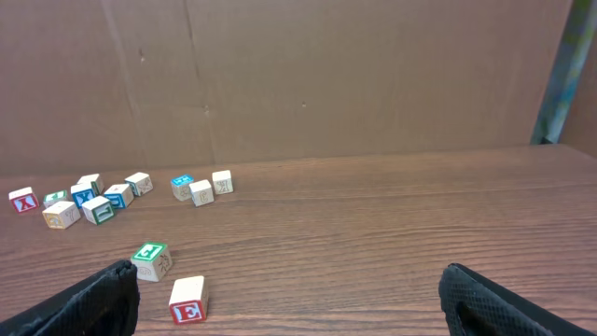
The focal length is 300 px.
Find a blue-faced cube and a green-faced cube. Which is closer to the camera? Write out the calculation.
Blue-faced cube: pixel (179, 182), depth ≈ 50.3 cm
Green-faced cube: pixel (152, 260), depth ≈ 33.6 cm
Comparison: 33.6 < 50.3
Closer: green-faced cube
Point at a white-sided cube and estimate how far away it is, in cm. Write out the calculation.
Pixel: (61, 215)
Endpoints: (54, 203), (69, 226)
Apparent size = √((69 - 54)² + (226 - 203)²) = 27 px
Real size ≈ 4.1 cm
Distance from the camera = focal length × real size / apparent size = 300 × 4.1 / 27 = 45.6 cm
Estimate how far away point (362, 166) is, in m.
0.585
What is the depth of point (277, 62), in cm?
55.3
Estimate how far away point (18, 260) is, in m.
0.397
